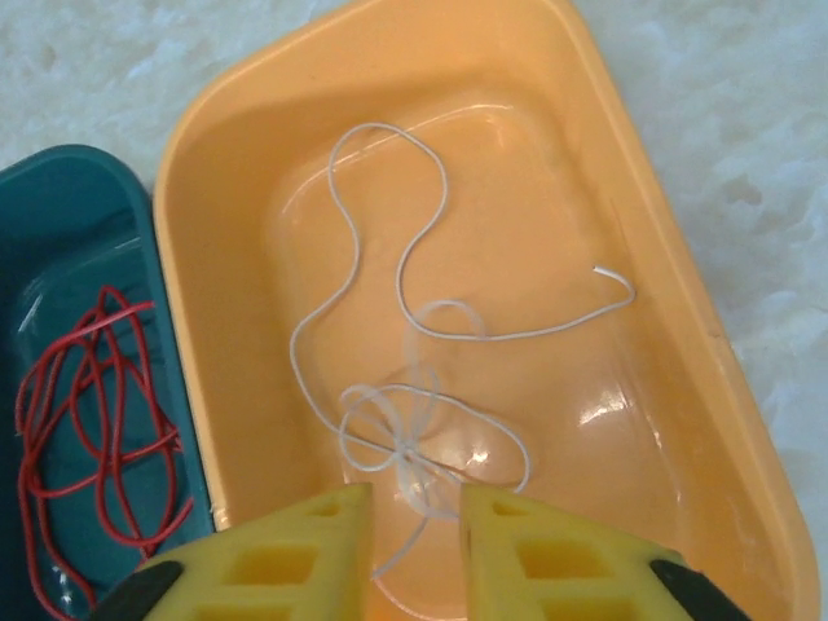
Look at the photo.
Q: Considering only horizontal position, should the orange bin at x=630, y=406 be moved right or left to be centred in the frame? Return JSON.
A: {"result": "left"}
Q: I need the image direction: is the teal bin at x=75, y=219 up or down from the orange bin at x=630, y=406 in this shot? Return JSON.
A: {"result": "up"}
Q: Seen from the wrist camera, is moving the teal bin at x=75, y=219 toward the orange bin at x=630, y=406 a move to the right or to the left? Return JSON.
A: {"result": "right"}
